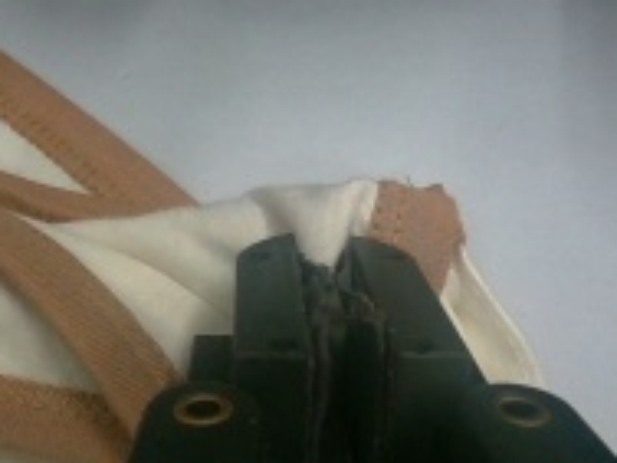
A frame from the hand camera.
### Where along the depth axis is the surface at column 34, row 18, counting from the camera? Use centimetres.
12.8 centimetres

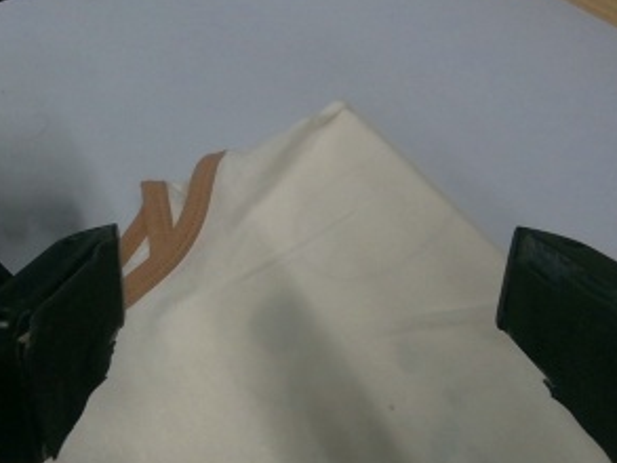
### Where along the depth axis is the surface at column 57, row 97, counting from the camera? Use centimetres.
26.8 centimetres

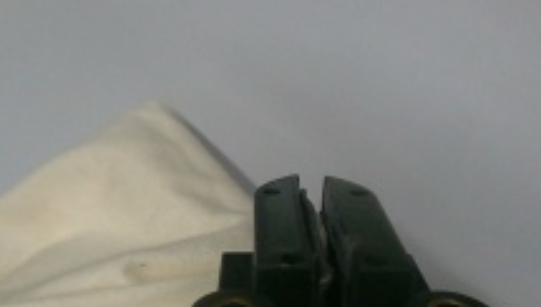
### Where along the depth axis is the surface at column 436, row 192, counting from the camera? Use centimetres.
15.7 centimetres

